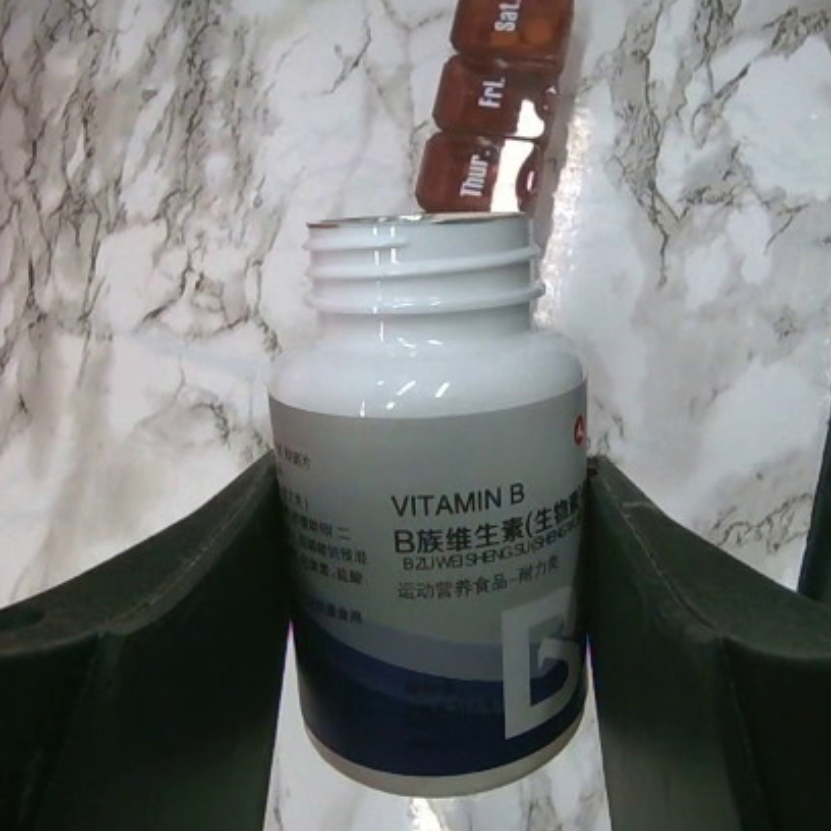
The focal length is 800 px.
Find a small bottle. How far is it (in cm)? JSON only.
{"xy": [428, 424], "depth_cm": 10.3}
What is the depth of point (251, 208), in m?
0.302
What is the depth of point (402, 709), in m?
0.114
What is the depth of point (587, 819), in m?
0.246
